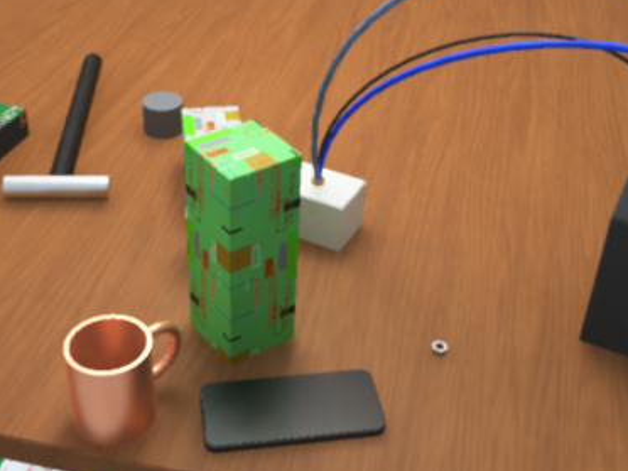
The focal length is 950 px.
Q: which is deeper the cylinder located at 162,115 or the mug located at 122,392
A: The cylinder
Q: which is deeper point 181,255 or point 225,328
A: Point 181,255
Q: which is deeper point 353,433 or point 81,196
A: Point 81,196
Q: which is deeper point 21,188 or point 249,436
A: Point 21,188
